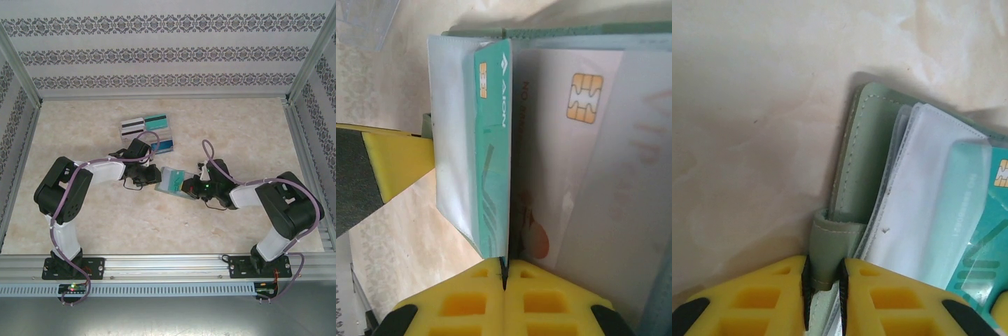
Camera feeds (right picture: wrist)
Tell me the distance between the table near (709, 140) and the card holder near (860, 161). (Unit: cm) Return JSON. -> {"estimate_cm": 4.6}
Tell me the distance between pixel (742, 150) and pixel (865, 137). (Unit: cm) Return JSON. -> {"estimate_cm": 3.9}
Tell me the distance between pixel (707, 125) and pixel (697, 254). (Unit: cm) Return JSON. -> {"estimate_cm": 3.5}
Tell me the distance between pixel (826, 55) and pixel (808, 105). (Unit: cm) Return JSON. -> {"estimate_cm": 1.6}
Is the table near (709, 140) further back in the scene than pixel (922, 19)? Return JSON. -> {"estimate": false}
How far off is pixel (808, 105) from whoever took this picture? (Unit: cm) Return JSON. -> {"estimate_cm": 8.1}
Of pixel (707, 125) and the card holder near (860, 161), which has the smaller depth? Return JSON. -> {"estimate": "pixel (707, 125)"}
